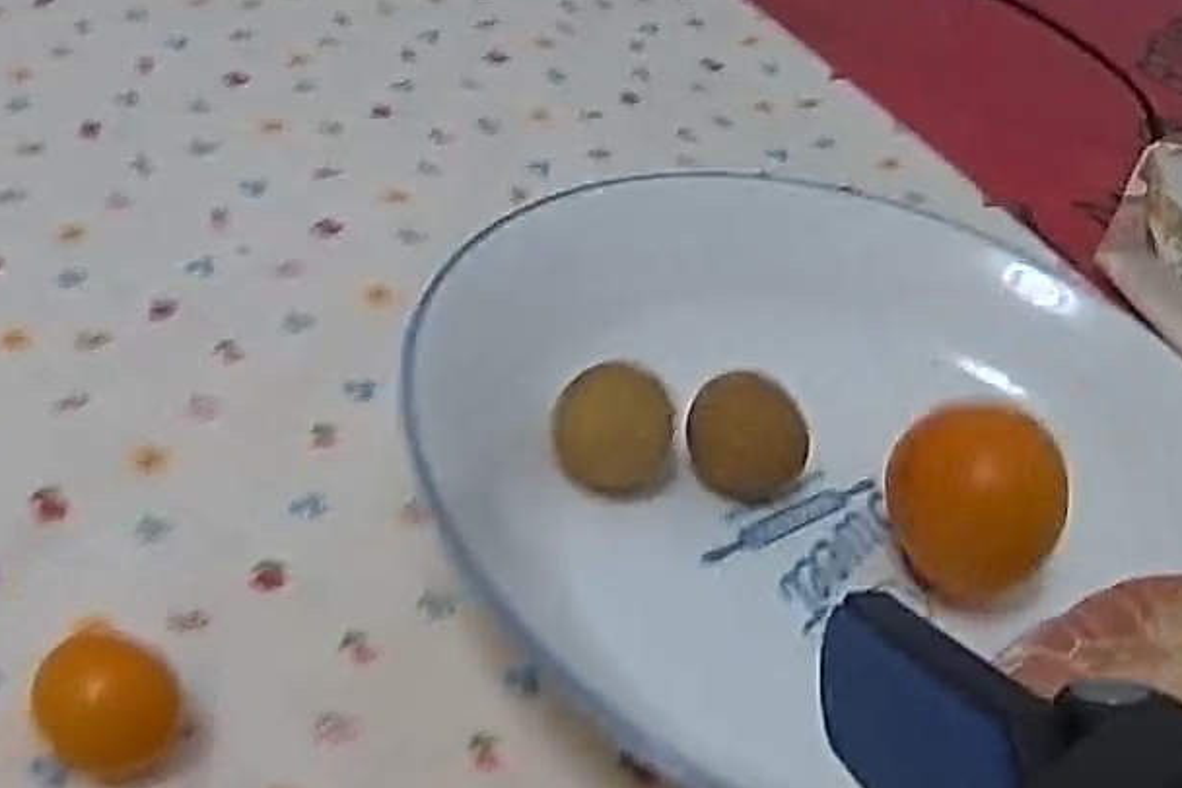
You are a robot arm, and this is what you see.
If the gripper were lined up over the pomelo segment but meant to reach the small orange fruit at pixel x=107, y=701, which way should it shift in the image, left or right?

Left.

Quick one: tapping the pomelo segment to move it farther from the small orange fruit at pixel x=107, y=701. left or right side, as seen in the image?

Left.

